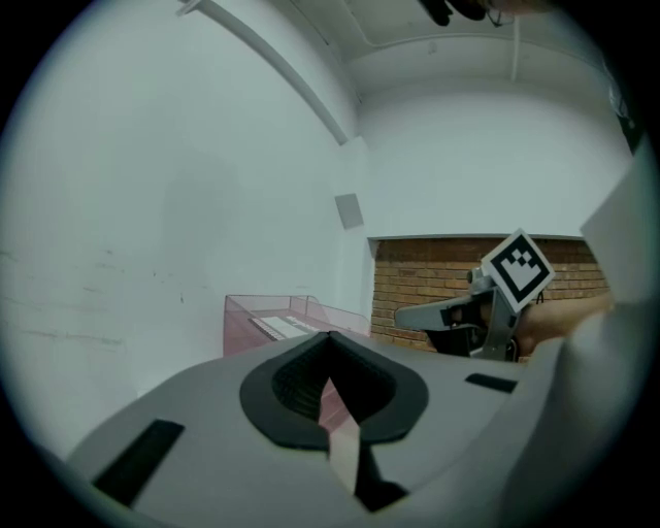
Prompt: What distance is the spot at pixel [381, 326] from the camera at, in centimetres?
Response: In camera coordinates, the spot at pixel [381, 326] has a depth of 96.7 cm.

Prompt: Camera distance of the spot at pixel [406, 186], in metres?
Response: The z-distance from the camera to the spot at pixel [406, 186] is 0.853 m.

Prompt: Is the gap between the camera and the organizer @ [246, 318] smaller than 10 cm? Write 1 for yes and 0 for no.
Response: 0

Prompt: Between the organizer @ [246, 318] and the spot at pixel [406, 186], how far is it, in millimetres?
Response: In the real scene, the spot at pixel [406, 186] and the organizer @ [246, 318] are separated by 1046 mm, point to point.

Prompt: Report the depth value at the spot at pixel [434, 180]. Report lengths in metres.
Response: The spot at pixel [434, 180] sits 0.766 m from the camera.

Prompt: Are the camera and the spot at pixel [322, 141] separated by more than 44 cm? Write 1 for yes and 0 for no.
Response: 1

